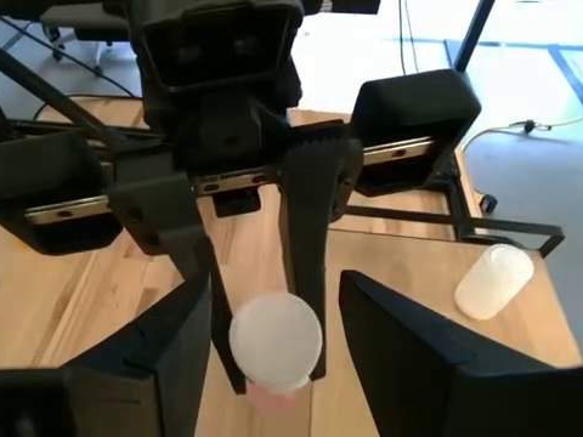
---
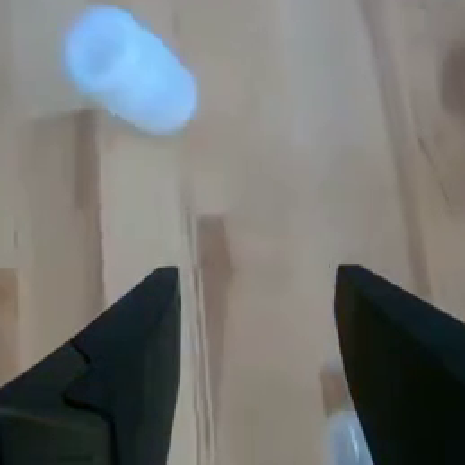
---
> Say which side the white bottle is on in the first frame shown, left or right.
Right.
